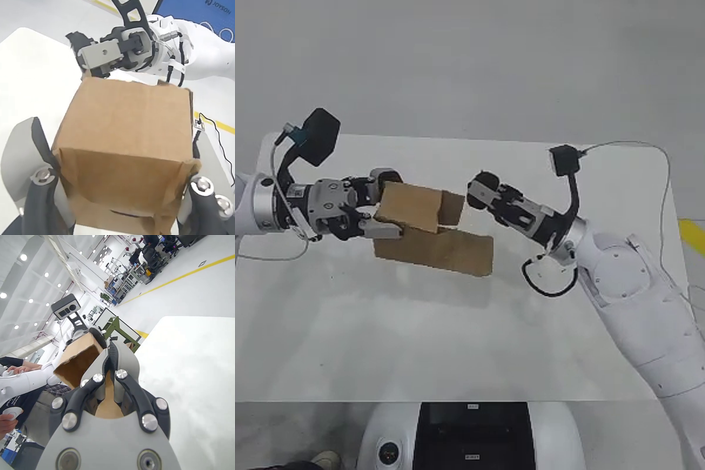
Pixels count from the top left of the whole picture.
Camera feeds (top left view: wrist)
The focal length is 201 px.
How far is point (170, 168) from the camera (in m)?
0.099
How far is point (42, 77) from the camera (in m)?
0.566
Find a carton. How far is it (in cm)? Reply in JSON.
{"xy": [127, 134], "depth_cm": 10.0}
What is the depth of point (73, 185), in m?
0.107
